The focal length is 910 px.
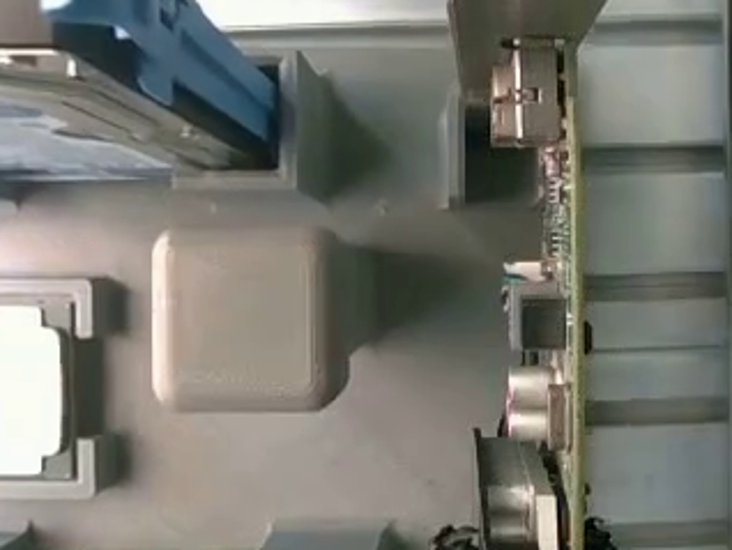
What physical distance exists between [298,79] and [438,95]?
0.053m

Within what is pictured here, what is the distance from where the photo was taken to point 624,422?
27.8cm

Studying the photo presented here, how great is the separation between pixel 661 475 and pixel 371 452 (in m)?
0.092

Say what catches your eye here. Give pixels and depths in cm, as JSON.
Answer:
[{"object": "gpu", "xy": [537, 314], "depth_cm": 14.7}]

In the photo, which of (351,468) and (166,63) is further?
(351,468)

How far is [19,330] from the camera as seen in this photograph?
0.910 ft

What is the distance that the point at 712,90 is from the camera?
10.79 inches

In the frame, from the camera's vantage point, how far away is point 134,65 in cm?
15.2

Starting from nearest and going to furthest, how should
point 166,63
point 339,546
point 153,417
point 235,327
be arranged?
1. point 235,327
2. point 166,63
3. point 339,546
4. point 153,417

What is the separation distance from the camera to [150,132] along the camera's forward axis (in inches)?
7.68

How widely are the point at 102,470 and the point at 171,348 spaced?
6.08 inches

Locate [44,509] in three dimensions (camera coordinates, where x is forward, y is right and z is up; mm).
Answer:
(292, -98, -73)

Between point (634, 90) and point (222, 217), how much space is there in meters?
0.133

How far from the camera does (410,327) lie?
0.281m

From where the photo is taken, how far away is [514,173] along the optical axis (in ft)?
0.863

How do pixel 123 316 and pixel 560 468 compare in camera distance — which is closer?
pixel 560 468

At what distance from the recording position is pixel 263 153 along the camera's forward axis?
245mm

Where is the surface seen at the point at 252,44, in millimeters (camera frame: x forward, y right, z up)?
(292, -35, 72)
